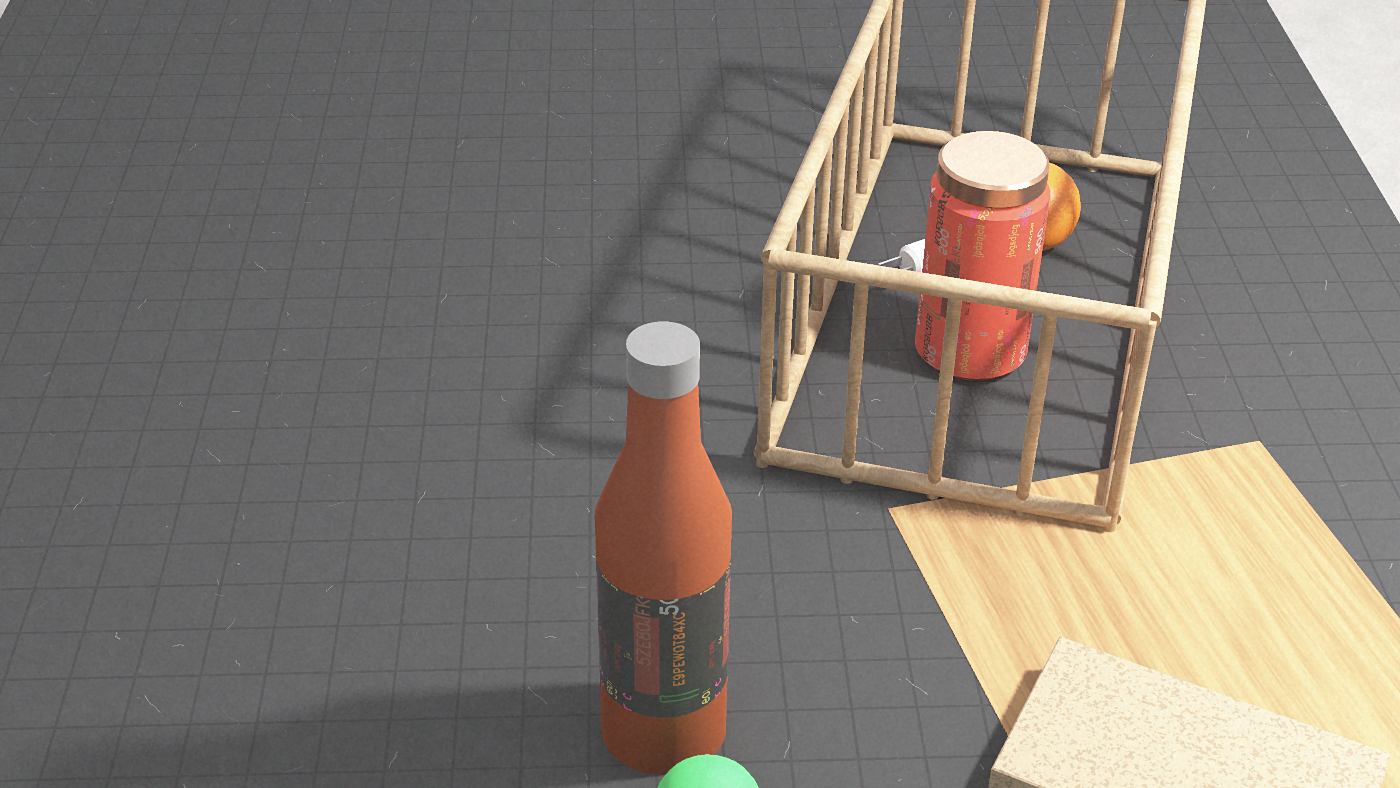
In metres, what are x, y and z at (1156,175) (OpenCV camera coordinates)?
(0.311, -0.149, 1.294)

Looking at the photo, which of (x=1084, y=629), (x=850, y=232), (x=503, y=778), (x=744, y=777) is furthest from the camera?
(x=850, y=232)

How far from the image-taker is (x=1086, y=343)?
1.159 meters

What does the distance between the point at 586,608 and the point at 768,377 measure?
0.160 meters

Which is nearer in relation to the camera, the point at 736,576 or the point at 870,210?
the point at 736,576

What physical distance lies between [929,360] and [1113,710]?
0.295 meters

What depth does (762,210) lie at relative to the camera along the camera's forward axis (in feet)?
4.172

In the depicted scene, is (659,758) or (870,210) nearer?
(659,758)

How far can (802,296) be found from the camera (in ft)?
3.607

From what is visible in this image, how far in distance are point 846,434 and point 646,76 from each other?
47.4 cm

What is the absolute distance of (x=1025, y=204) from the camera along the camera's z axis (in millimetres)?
1055

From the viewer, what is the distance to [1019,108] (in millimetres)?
1381

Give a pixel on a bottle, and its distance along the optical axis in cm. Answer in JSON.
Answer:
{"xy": [663, 566], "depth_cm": 80.8}

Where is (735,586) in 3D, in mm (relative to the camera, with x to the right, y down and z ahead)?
(19, 100, 991)

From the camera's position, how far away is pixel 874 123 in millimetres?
1283

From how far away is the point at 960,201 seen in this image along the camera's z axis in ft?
3.469

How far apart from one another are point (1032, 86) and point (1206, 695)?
0.521m

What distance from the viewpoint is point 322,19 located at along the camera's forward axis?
58.19 inches
